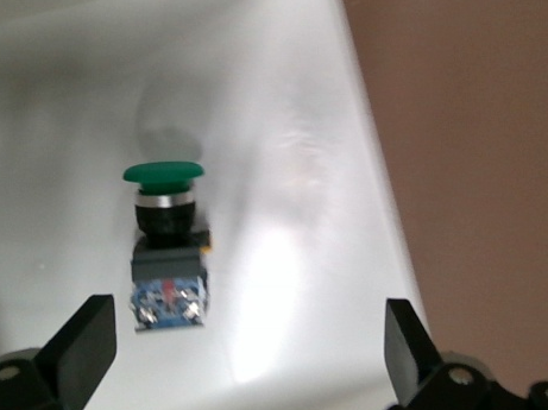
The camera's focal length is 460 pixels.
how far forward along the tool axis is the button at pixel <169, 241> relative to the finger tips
approximately 0.066m
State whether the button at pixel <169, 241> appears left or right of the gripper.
left
